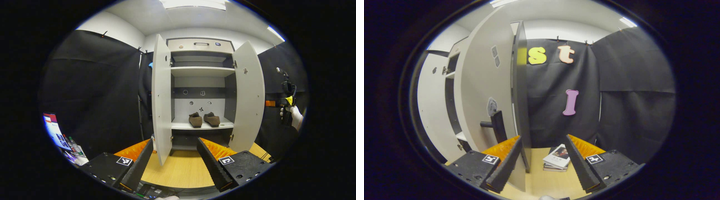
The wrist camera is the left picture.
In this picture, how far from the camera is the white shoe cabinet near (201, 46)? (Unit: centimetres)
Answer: 50.6 centimetres
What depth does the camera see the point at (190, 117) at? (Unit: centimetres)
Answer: 63.1 centimetres
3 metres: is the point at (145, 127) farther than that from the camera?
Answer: No
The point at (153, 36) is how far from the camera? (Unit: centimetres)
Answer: 143.6 centimetres
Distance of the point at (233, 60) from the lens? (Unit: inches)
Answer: 18.5 inches
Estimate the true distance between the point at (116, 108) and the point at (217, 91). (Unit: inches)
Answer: 40.7 inches
